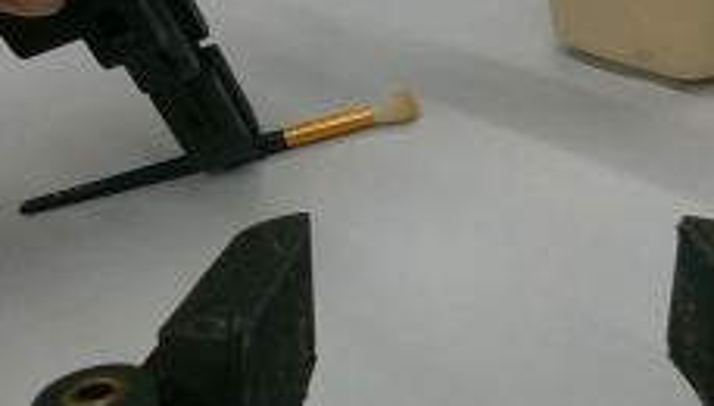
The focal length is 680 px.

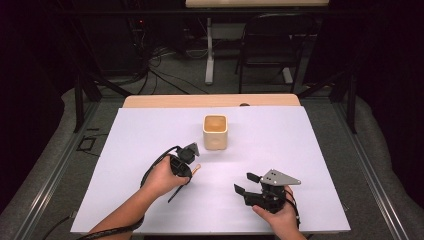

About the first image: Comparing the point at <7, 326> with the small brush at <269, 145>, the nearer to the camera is the point at <7, 326>.
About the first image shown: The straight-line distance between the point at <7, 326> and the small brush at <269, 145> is 107 mm.
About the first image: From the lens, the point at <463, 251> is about 205 mm away.
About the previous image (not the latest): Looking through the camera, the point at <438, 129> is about 257 mm away.
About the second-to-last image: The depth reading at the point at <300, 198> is 246 mm.
